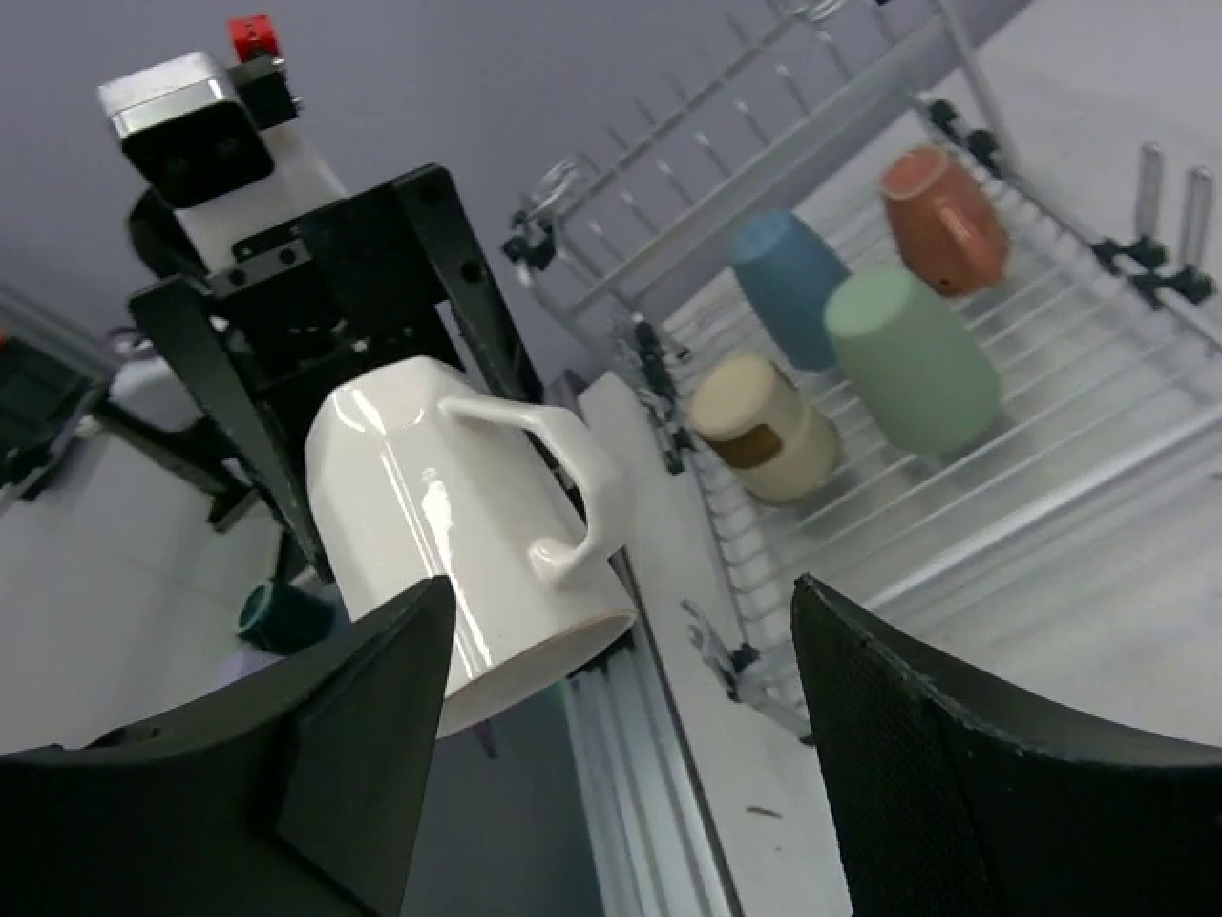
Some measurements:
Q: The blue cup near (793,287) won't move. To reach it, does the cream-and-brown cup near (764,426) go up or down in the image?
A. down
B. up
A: B
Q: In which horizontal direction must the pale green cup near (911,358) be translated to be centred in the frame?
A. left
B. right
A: A
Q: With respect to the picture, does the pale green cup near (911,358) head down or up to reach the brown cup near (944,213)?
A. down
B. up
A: B
